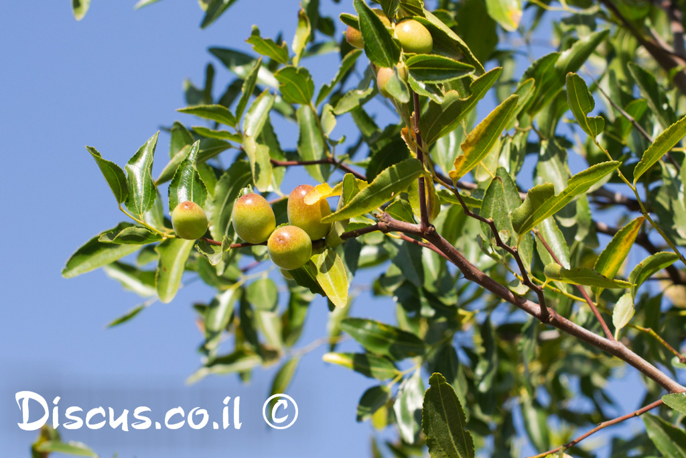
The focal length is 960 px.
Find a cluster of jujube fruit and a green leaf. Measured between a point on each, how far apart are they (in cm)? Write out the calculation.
Cluster of jujube fruit: at (264, 226), depth ≈ 42.9 cm
Green leaf: at (554, 203), depth ≈ 42.9 cm
Offset across the image ≈ 12.9 cm
Depth offset = 42.9 − 42.9 = 0.0 cm
Straight-line distance = √(offset across the image² + depth offset²) = √(12.9² + 0.0²) = 12.9 cm
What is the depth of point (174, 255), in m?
0.603
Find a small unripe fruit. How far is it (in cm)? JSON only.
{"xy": [308, 212], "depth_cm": 42.4}
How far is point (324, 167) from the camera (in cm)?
63.6
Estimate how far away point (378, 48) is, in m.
0.405
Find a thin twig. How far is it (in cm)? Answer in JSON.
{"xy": [579, 288], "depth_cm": 50.9}
